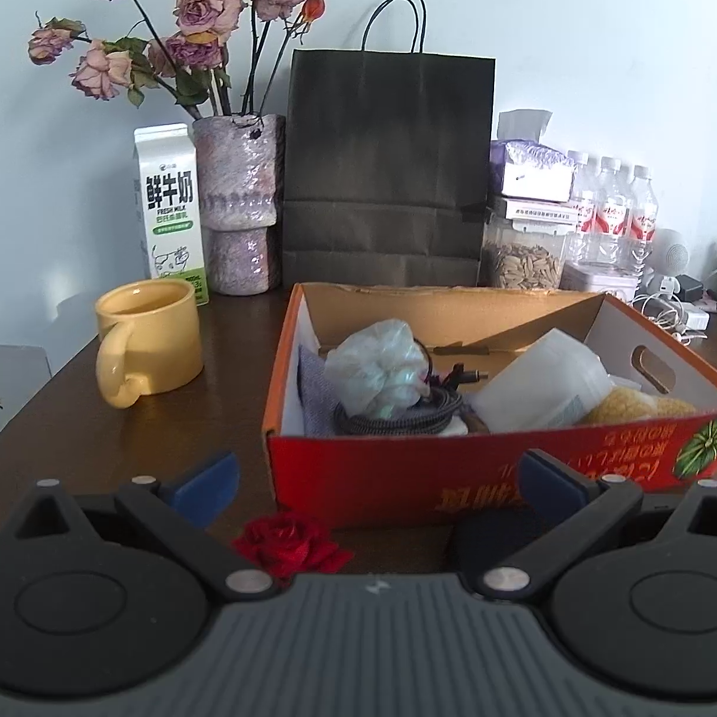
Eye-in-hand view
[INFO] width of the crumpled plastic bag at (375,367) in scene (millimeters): 62
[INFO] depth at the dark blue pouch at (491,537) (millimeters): 199
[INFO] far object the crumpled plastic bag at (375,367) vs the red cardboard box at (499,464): crumpled plastic bag
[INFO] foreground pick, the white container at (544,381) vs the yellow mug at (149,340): white container
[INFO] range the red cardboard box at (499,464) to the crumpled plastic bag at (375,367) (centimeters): 9.4
